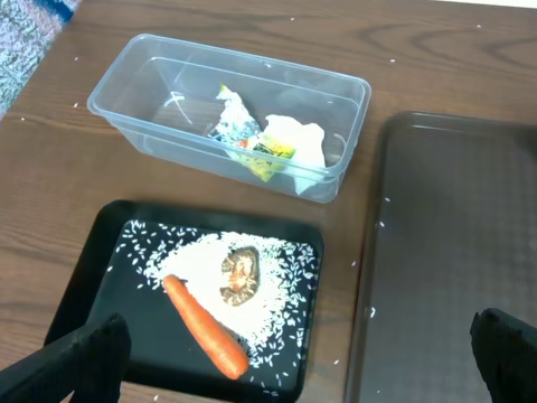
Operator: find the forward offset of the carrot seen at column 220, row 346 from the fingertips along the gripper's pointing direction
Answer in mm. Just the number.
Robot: 192
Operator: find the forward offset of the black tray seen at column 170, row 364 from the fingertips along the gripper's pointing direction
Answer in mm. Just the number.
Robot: 197
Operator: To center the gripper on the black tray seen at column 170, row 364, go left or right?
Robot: left
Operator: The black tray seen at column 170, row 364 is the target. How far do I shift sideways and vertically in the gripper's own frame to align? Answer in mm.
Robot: 138 to the left / 252 down
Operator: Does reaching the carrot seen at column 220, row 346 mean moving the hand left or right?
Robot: left
